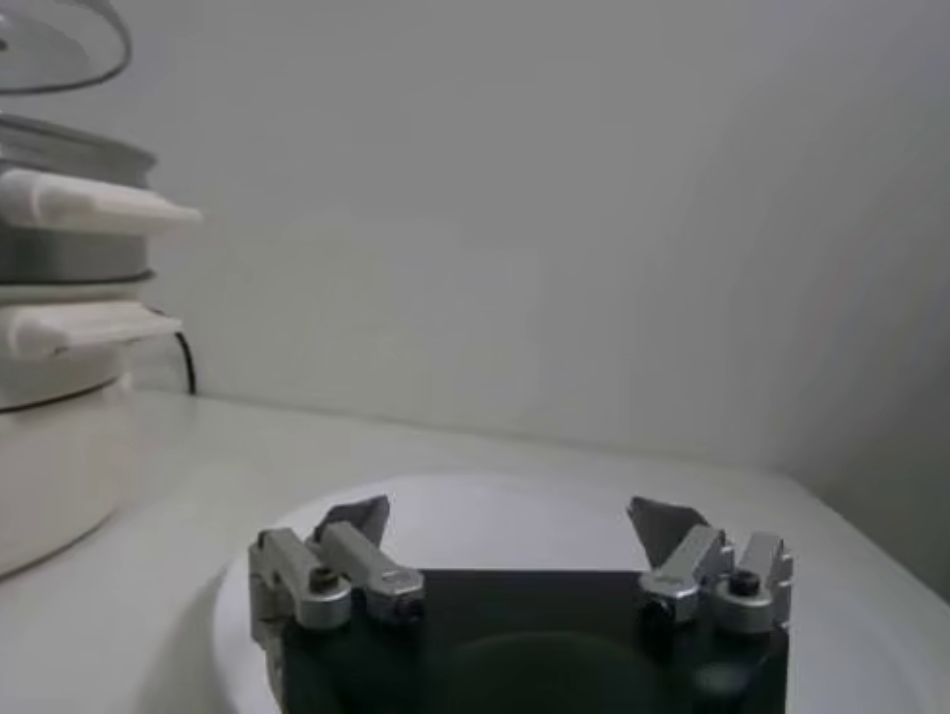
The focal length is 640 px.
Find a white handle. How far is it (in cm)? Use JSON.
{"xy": [55, 202], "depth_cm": 27.5}
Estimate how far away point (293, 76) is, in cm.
62.0
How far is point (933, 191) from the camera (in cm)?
60.5
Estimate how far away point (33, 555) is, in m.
0.32
